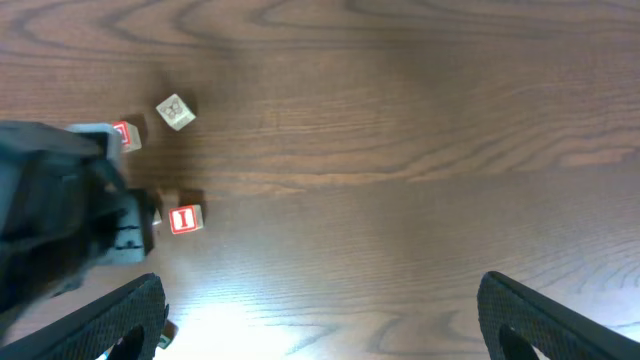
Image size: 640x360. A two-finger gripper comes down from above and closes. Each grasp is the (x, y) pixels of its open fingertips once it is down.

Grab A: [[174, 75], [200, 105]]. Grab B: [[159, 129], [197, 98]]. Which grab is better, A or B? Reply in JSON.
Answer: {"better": "B", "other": "slips"}

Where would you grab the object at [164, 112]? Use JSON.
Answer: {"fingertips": [[163, 126], [195, 102]]}

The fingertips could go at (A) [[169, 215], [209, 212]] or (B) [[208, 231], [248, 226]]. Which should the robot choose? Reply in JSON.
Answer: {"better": "A", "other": "misses"}

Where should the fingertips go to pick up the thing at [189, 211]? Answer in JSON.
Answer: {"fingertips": [[179, 195], [197, 242]]}

